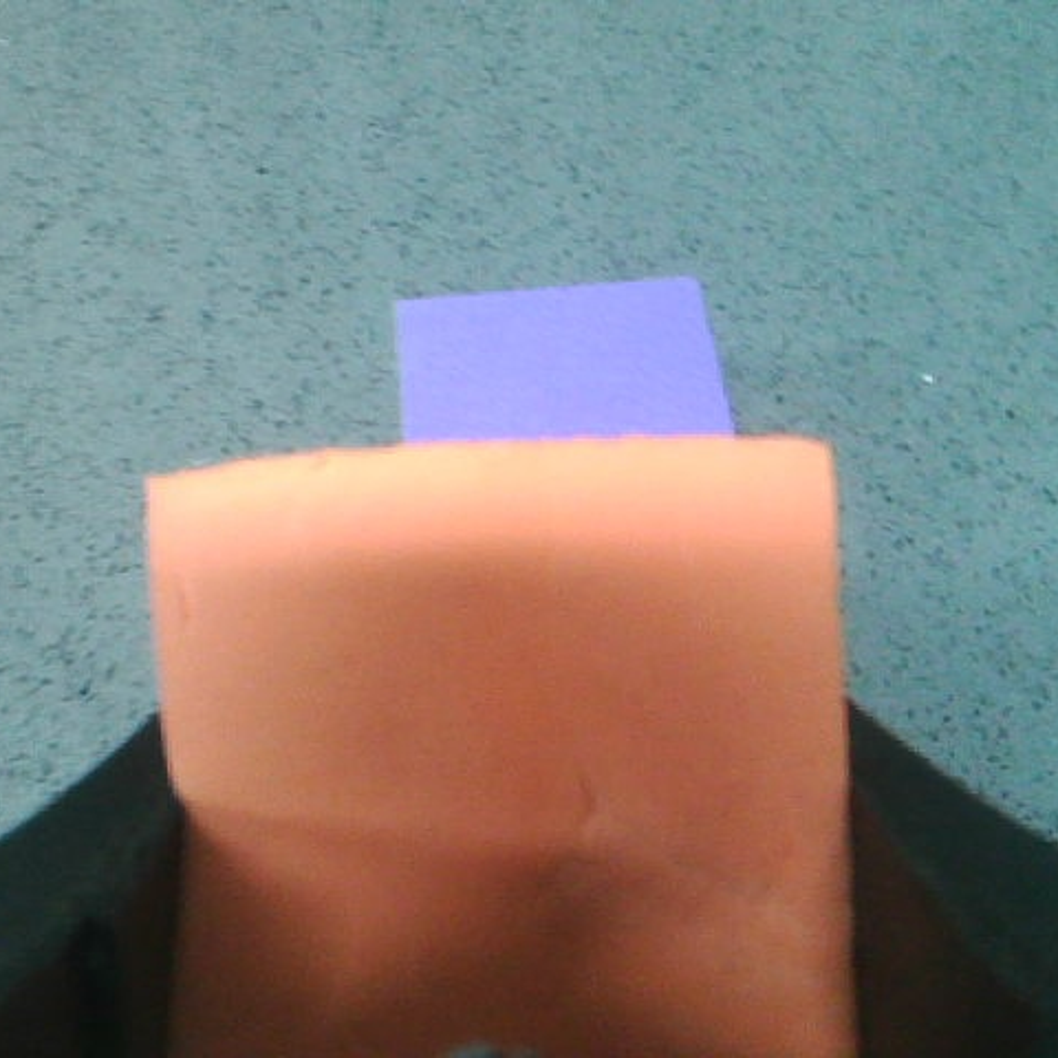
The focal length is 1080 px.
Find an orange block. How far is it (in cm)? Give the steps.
Location: (505, 715)
Opposite edges: (170, 763), (844, 744)
Apparent size = √((844 − 170)² + (763 − 744)²) = 674 px
Real size ≈ 5.5 cm
Distance from the camera = focal length × real size / apparent size = 1080 × 5.5 / 674 = 8.8 cm
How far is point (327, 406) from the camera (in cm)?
27.2
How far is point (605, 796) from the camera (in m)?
0.085
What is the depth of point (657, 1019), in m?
0.086
